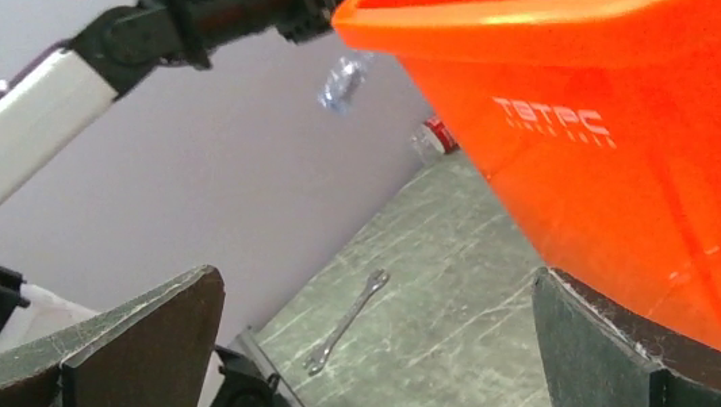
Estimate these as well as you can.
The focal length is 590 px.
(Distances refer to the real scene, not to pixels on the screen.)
Prompt: Distance of the point at column 632, row 196 relative to the point at column 234, row 322? Tell me briefly.
Response: Looks like 29.6 inches.

Prompt: Distance of the point at column 49, row 296 relative to the point at column 45, row 194? Tell me briefly.
Response: Looks like 11.8 inches.

Prompt: Distance of the point at column 73, row 84 relative to the point at column 460, row 73? Tell me briefly.
Response: Looks like 12.5 inches.

Prompt: Depth check: is the point at column 632, row 196 in front of the point at column 49, row 296 from the camera's point of view?
Response: yes

Prompt: Between the point at column 438, row 396 and the point at column 73, row 84, which is further from where the shot was taken? Tell me briefly.
Response: The point at column 438, row 396, I'd say.

Prompt: What distance is the point at column 460, row 73 from the camera at? Tell me briefly.
Response: Approximately 12.4 inches.

Prompt: The point at column 234, row 322 — depth? Tell me briefly.
Response: Maybe 36.2 inches.

